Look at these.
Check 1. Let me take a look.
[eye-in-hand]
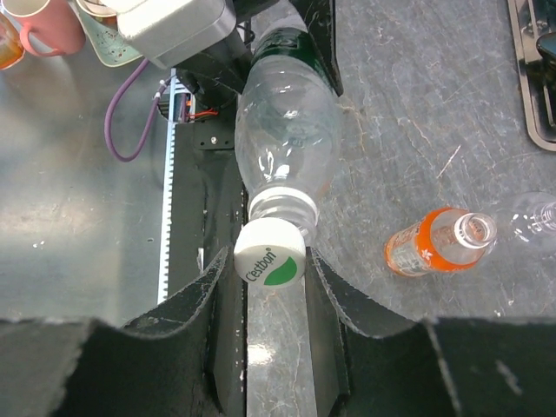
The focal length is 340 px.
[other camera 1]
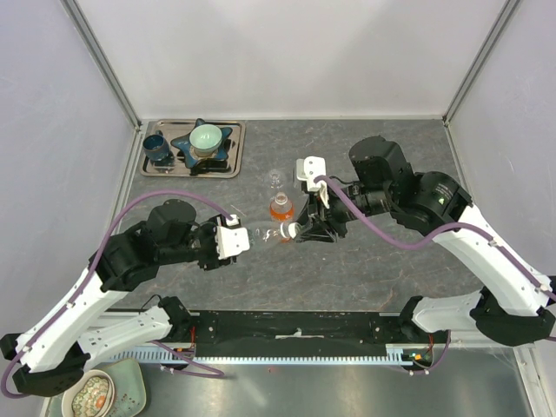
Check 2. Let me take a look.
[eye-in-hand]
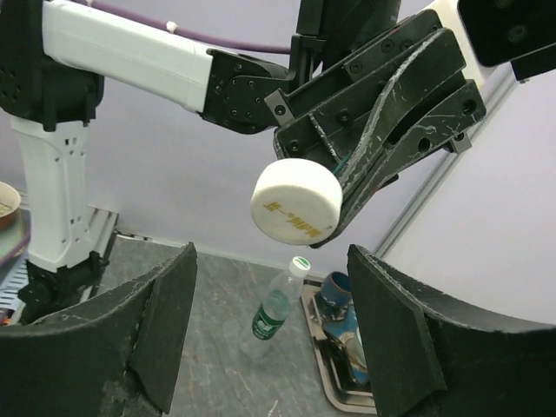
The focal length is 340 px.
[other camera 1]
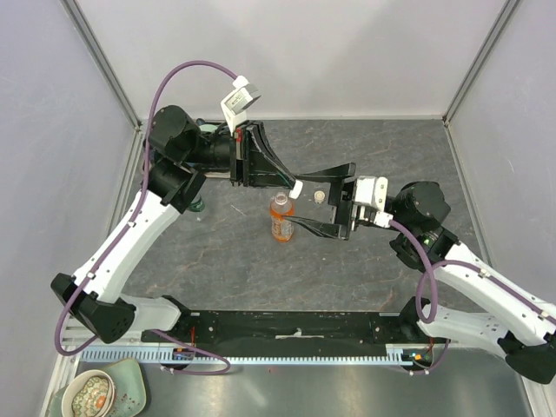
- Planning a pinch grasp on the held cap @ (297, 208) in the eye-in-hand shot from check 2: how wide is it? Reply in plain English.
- The width of the held cap @ (297, 208) in the eye-in-hand shot from check 2 is 2.7 cm.
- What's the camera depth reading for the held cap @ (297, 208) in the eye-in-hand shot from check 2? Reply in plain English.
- The depth of the held cap @ (297, 208) in the eye-in-hand shot from check 2 is 10.5 cm.
